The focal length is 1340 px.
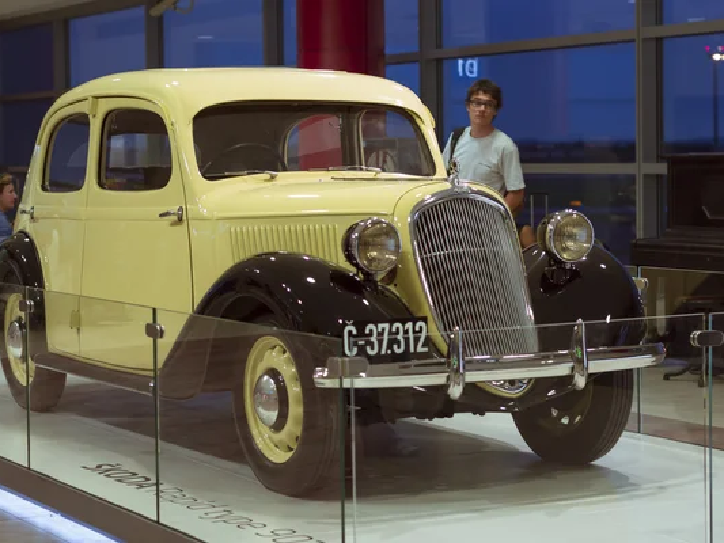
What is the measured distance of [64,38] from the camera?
60.9 ft

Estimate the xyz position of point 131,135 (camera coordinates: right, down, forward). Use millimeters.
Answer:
(-1026, -607, 5937)

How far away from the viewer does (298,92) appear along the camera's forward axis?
5.84m

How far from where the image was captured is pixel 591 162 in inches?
424

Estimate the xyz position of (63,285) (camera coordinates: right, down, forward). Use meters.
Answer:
(-1.39, 0.07, 6.22)

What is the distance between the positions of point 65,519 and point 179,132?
1646 millimetres

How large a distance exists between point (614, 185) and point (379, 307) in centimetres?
659

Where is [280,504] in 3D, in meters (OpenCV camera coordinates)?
(-0.23, 0.67, 3.82)

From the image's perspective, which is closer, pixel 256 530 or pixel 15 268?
pixel 256 530

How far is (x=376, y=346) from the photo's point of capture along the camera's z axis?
149 inches

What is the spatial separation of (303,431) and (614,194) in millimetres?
7275

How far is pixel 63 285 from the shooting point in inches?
245

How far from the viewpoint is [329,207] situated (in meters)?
4.97

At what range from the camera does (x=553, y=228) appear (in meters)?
5.22

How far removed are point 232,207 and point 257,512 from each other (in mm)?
1614

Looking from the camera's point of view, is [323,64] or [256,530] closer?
[256,530]

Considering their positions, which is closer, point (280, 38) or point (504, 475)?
point (504, 475)

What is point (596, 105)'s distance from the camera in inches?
428

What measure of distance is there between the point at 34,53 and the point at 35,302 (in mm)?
14963

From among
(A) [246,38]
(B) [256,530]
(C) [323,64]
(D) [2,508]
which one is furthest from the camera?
(A) [246,38]

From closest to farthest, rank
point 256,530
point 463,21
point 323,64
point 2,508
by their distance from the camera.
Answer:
point 256,530 → point 2,508 → point 323,64 → point 463,21

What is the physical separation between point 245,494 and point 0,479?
185 centimetres

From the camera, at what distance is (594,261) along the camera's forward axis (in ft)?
17.2
